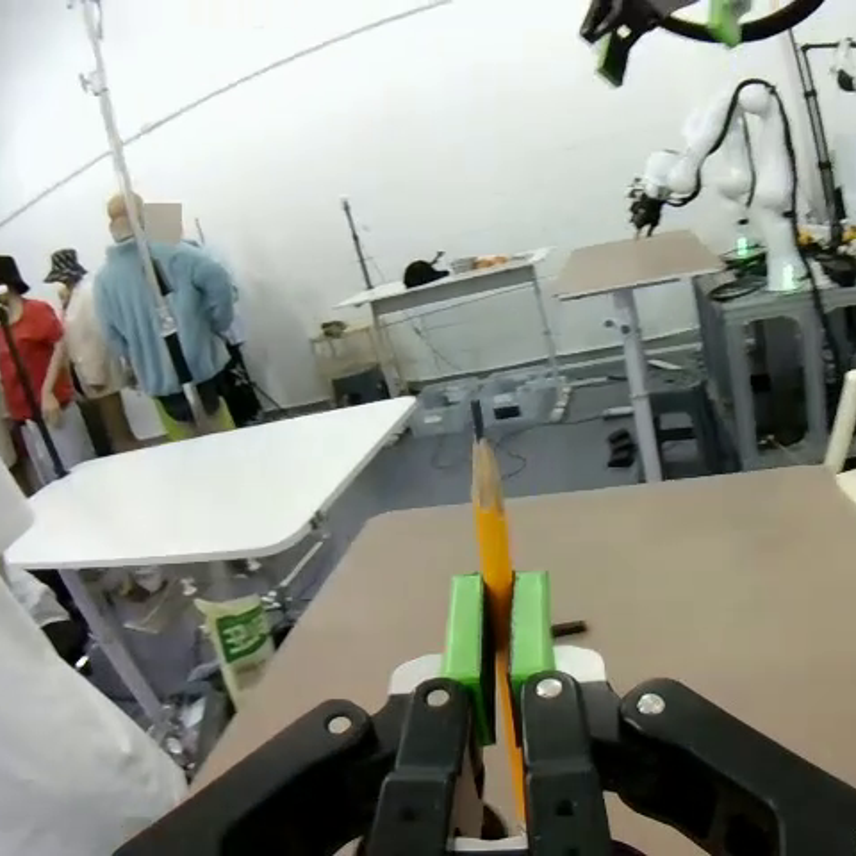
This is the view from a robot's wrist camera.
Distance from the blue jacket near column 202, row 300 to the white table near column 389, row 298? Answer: 127.2 cm
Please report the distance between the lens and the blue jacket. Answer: 243.1 cm
